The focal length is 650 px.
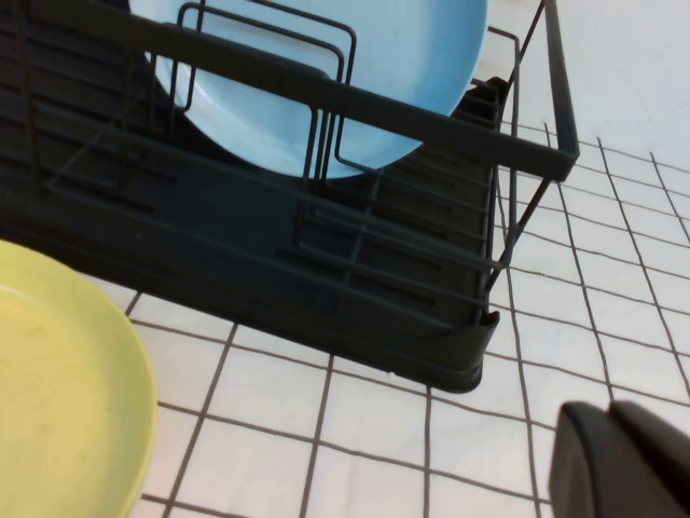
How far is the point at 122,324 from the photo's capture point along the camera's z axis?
0.289 m

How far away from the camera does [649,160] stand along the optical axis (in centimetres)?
61.0

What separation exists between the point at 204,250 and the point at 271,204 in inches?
2.53

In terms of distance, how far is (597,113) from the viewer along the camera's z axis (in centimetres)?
60.2

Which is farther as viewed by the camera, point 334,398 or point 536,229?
point 536,229

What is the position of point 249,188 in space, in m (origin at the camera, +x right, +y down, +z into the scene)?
(-0.053, -0.048, 0.396)

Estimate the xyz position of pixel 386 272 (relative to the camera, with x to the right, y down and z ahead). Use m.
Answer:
(0.029, 0.003, 0.373)

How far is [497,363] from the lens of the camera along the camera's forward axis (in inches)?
14.27

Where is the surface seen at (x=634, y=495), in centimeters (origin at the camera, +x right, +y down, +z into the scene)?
(3.8, 2.9, 8.4)

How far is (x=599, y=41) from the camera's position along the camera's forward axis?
55.7 centimetres

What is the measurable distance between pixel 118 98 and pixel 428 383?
0.894 ft

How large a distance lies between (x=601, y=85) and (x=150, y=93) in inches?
15.59

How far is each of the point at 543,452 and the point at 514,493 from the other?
0.033 m

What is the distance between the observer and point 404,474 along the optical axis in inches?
11.60

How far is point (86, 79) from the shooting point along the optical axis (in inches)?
17.00

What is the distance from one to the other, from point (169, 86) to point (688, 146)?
1.611 feet

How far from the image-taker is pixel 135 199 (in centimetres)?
36.5

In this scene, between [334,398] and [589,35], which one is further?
[589,35]

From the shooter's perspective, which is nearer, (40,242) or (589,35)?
(40,242)

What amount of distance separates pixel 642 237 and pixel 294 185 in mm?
279

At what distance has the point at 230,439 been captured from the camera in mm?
286
